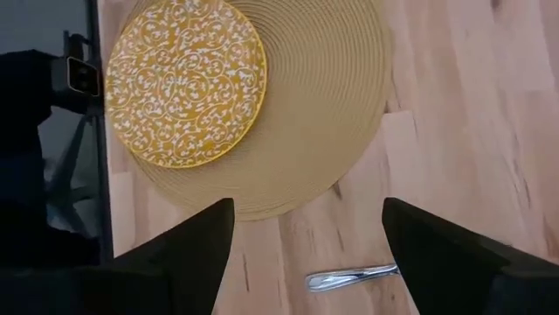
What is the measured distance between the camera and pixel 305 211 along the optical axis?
0.33 metres

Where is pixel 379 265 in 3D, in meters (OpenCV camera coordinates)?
(0.109, 0.117, 0.313)

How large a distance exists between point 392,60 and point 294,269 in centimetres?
26.7

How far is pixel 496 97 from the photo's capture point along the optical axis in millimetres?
303

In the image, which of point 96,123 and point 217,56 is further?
point 96,123

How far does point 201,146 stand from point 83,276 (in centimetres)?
32.2

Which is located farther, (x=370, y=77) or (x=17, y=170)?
(x=17, y=170)

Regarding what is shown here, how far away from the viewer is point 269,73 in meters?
0.35

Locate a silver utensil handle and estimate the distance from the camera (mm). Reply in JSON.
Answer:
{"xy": [350, 277], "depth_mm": 316}

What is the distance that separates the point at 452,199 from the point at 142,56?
0.42 meters

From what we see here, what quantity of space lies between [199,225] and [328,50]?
31.0 cm

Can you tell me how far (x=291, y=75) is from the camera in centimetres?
34.4

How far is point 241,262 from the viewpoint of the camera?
34.2 cm

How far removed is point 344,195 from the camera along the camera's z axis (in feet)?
1.07

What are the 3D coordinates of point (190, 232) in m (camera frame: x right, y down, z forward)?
(-0.024, 0.019, 0.074)

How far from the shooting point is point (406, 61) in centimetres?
32.2

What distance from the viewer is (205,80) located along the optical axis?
0.36 metres

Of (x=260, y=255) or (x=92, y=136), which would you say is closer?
(x=260, y=255)
